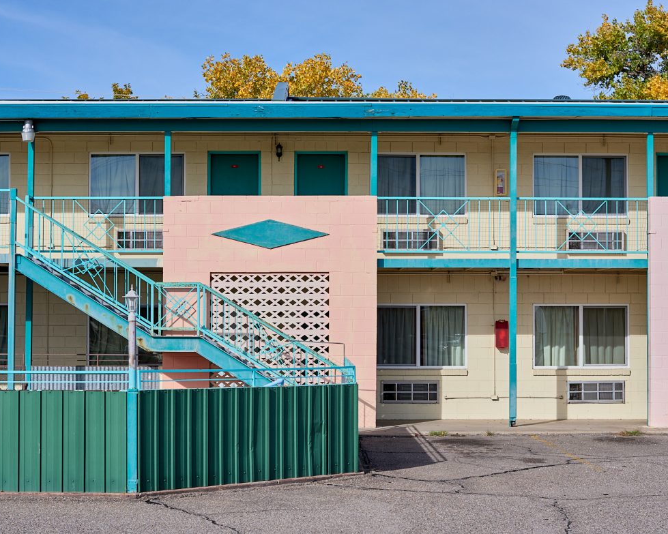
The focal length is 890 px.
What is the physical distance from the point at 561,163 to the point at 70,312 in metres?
9.87

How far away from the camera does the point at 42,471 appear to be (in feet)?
31.8

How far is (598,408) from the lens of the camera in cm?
1689

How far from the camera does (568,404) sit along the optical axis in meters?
16.9

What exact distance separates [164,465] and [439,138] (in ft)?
31.3

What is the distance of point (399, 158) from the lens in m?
17.3

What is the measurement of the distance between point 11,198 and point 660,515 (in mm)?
10074

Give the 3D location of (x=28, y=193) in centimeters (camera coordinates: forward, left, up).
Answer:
(1523, 524, 126)

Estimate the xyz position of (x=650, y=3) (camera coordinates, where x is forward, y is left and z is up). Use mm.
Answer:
(30561, -10849, 9049)

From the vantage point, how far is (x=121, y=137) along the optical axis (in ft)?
56.2

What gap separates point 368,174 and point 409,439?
5.39 meters

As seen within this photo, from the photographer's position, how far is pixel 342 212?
49.4 feet

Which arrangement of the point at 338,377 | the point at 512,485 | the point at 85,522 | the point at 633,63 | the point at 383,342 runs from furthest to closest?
the point at 633,63 > the point at 383,342 > the point at 338,377 > the point at 512,485 > the point at 85,522

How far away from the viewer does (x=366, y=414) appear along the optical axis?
595 inches

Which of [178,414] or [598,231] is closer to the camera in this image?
[178,414]

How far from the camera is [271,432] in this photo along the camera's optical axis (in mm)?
10411

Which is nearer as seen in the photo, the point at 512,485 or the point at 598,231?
the point at 512,485

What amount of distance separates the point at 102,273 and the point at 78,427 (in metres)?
7.41

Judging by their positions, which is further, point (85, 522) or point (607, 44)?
point (607, 44)

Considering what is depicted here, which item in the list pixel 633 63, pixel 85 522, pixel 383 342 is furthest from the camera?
pixel 633 63

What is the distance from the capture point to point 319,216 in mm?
15057

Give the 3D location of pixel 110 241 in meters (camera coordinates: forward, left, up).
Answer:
(16.77, 4.21, 0.48)

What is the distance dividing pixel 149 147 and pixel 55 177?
189cm
